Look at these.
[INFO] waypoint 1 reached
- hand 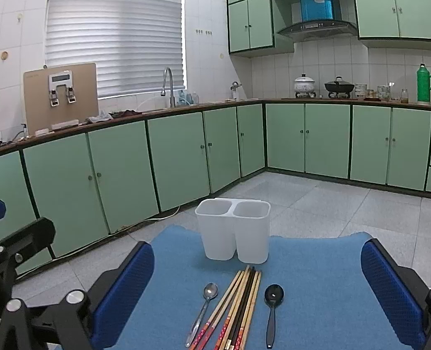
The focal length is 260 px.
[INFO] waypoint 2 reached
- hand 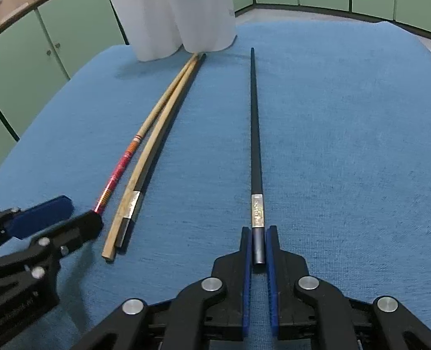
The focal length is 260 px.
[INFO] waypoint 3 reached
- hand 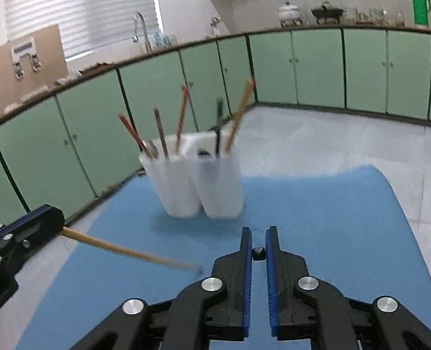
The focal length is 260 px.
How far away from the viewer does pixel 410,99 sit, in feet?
Approximately 4.8 feet
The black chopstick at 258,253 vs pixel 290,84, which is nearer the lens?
The black chopstick at 258,253
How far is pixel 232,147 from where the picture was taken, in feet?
Approximately 1.1 feet
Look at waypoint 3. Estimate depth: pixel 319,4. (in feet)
Approximately 6.5 feet
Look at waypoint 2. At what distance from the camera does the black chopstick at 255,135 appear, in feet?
Approximately 0.6 feet
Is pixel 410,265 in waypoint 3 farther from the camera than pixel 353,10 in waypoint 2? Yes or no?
No
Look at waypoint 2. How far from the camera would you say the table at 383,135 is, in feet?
Approximately 0.5 feet
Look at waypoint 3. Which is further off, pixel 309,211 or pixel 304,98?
Pixel 304,98
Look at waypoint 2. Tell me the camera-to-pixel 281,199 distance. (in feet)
Approximately 0.5 feet
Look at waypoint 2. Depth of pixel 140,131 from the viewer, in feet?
Approximately 0.7 feet
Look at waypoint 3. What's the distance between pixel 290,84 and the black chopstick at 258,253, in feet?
Approximately 7.6 feet
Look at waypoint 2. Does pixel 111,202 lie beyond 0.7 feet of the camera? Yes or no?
No
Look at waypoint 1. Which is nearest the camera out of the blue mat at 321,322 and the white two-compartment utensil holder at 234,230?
The blue mat
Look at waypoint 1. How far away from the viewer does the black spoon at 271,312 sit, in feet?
Approximately 1.2 feet
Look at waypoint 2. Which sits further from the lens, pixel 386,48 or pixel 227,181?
Pixel 386,48
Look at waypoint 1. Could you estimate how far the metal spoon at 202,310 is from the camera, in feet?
Approximately 1.3 feet
